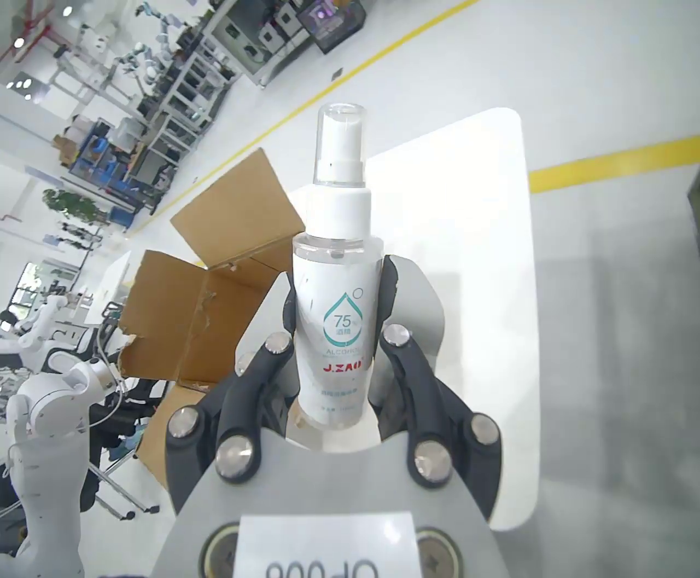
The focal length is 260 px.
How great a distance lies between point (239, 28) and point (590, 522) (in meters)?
4.245

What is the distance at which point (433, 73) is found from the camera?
145.7 centimetres

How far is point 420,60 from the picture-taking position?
1.568 m

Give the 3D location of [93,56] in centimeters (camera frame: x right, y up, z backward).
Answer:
(-405.1, 357.6, -382.4)

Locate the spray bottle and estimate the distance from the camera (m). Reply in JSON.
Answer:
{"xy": [333, 350], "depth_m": 0.112}

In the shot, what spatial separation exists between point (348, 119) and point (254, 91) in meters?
4.238

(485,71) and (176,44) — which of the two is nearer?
(485,71)

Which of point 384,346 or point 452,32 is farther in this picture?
point 452,32

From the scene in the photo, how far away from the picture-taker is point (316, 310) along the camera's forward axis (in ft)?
0.355

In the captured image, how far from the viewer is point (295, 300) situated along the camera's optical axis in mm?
113

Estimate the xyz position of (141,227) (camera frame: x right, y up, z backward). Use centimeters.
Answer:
(-369.4, 88.7, -472.8)

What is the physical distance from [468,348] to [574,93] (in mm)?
1258

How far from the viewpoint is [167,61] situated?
3682 millimetres

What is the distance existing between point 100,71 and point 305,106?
4165 millimetres

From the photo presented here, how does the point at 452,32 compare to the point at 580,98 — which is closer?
the point at 580,98

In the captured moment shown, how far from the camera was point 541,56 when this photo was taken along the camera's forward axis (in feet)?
3.529

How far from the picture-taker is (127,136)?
162.78 inches

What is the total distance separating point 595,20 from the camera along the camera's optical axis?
3.149ft
